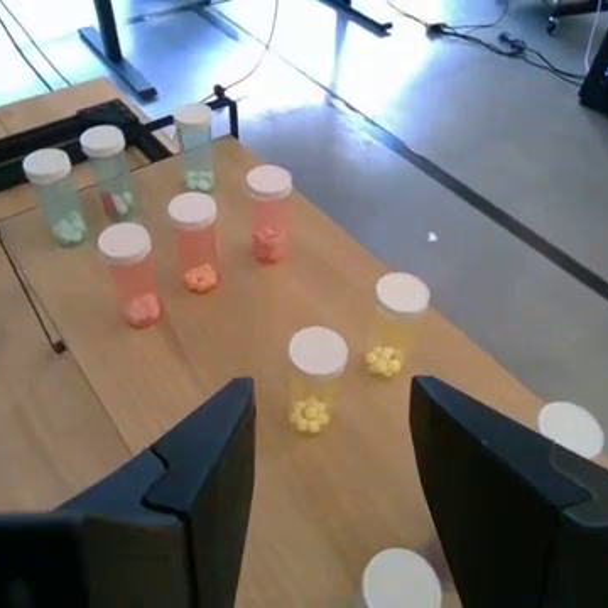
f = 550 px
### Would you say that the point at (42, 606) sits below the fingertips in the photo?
yes

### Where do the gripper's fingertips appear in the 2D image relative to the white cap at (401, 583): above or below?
above

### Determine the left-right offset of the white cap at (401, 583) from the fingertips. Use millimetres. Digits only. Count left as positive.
-27

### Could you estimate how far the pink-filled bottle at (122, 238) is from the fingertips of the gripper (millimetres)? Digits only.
211

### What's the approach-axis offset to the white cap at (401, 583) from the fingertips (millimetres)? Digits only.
42

